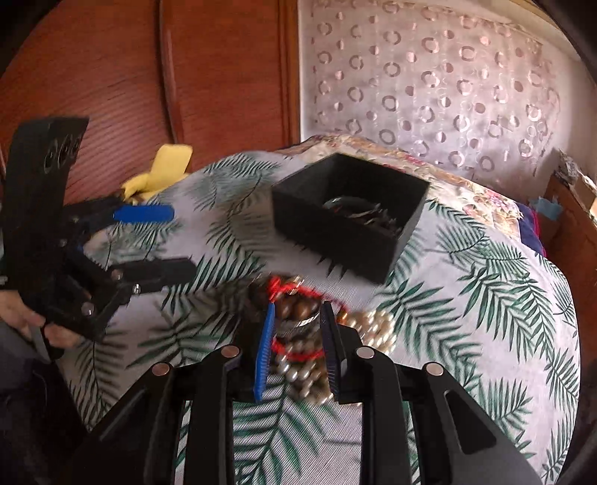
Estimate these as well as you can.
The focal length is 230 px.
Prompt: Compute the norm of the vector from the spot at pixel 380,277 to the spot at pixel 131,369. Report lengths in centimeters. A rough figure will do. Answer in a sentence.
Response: The spot at pixel 131,369 lies at a distance from the spot at pixel 380,277 of about 22 centimeters.

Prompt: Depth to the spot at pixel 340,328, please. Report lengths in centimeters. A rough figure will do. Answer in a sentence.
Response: The spot at pixel 340,328 appears at a camera distance of 9 centimeters.

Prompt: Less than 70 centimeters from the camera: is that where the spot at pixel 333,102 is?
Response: No

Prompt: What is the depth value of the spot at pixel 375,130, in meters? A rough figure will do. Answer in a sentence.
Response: From the lens, the spot at pixel 375,130 is about 1.78 meters away.

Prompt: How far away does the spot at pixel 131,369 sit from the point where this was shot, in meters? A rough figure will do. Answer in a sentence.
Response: The z-distance from the camera to the spot at pixel 131,369 is 0.13 meters.

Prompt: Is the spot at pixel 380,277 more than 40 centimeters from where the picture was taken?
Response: No

